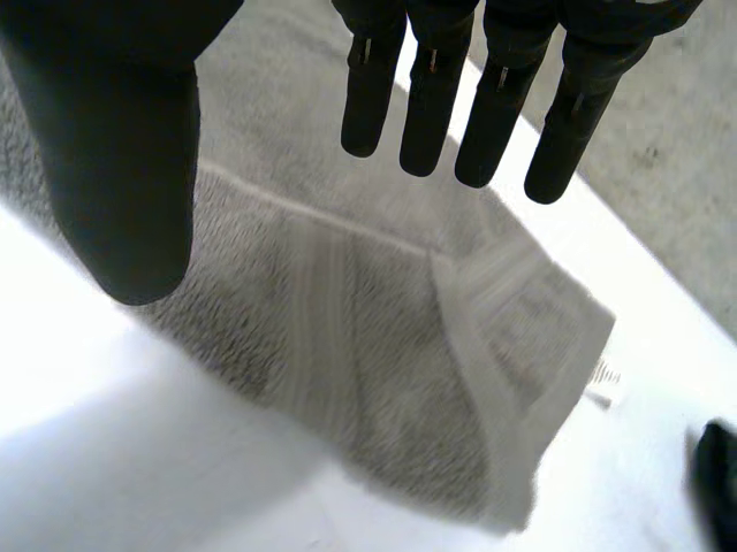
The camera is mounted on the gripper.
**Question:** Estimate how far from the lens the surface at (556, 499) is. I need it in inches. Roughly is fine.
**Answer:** ~9 in

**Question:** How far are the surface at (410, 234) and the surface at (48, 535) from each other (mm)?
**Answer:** ~219 mm

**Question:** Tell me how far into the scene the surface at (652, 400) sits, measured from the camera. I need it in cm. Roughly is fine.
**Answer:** ~32 cm

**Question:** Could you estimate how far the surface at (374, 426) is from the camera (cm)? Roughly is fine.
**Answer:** ~19 cm

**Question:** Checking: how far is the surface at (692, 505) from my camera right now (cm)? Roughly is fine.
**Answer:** ~27 cm

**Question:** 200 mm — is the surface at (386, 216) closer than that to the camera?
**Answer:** no

